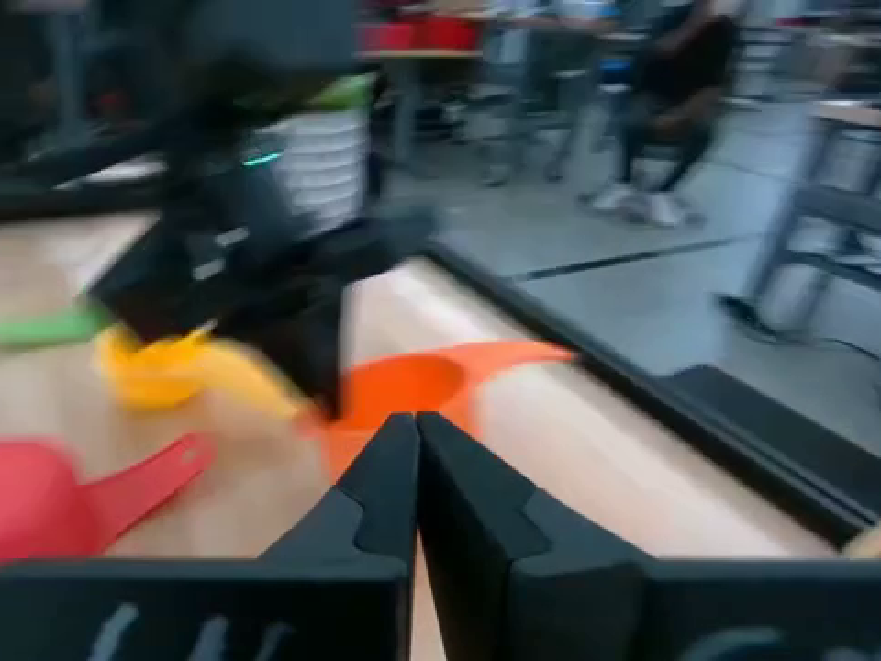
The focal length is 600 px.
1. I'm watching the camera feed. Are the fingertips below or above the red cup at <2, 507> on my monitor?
above
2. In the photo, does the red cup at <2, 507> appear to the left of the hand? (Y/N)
Y
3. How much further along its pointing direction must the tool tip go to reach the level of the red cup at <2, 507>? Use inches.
4.2 inches
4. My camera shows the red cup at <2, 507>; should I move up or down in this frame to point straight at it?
down
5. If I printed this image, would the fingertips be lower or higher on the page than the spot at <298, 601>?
higher
